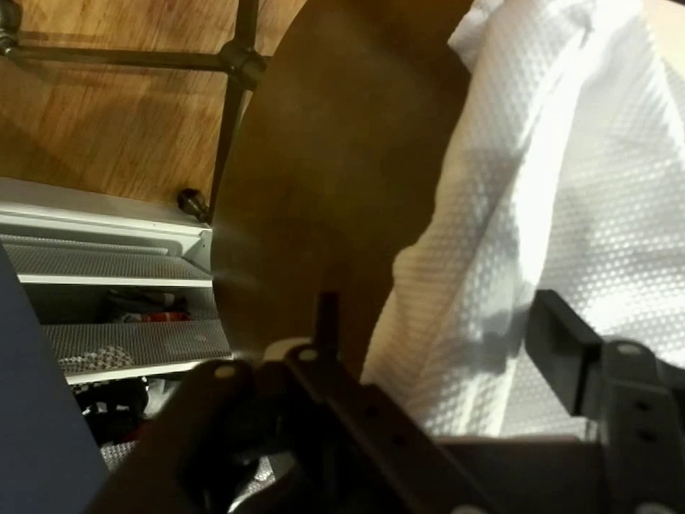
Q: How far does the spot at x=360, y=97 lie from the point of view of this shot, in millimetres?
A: 346 millimetres
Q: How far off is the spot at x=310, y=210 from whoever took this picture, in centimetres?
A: 37.0 centimetres
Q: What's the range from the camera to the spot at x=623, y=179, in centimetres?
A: 15.3 centimetres
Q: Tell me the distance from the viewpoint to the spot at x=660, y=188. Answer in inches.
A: 5.9 inches
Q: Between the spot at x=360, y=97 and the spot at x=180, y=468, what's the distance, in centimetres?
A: 29.7 centimetres
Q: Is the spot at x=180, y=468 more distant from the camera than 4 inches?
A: no
